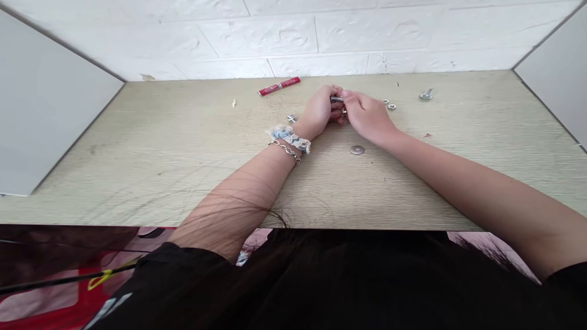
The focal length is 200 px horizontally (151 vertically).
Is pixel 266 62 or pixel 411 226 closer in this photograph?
pixel 411 226

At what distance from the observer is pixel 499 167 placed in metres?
0.241

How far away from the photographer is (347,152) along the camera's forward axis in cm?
30.1

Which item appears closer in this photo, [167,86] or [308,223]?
[308,223]

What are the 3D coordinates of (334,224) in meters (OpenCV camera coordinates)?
(0.054, 0.102, 0.249)

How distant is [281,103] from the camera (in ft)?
1.290

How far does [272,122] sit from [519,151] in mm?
405

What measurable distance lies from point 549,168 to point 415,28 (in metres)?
0.354

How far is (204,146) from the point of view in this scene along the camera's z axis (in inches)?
14.60

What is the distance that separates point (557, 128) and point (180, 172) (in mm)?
621

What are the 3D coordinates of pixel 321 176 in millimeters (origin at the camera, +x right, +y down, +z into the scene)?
(43, 22, 290)

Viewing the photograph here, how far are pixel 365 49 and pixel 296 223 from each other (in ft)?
1.366

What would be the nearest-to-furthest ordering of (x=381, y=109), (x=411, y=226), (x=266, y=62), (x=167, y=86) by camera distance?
(x=411, y=226), (x=381, y=109), (x=266, y=62), (x=167, y=86)

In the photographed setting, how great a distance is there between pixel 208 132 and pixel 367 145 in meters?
0.288

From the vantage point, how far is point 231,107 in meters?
0.413

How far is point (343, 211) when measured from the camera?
0.255 meters

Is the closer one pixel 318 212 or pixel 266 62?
pixel 318 212

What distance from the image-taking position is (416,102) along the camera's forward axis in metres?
0.332

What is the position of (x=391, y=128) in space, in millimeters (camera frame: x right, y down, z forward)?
(138, -67, 254)

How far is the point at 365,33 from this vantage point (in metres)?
0.315

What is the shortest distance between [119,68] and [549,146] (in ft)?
2.808

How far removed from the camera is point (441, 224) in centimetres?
22.0

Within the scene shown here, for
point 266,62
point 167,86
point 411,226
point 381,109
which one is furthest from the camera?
point 167,86
